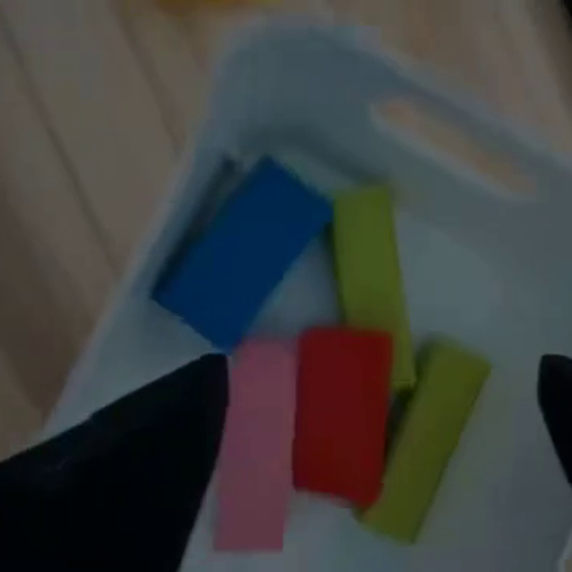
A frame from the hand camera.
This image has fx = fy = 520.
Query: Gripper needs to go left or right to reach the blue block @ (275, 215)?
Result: left
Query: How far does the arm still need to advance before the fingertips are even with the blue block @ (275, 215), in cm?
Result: I'd say 7.4 cm.
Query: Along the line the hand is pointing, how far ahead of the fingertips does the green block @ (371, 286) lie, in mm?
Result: 85 mm forward.
